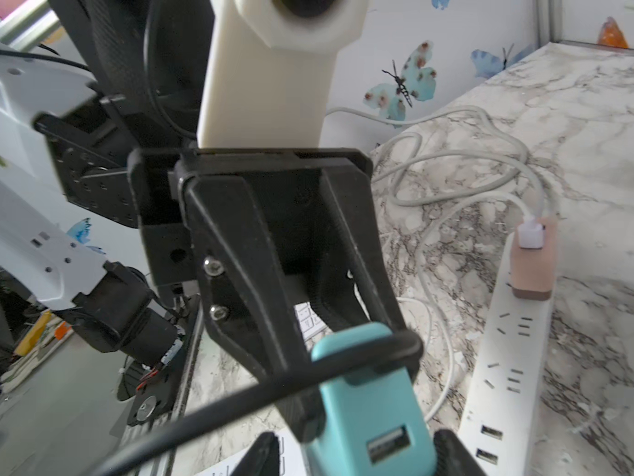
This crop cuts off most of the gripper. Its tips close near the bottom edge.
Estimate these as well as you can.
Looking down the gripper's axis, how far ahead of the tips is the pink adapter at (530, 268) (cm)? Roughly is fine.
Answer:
14 centimeters
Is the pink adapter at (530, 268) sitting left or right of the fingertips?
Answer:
right
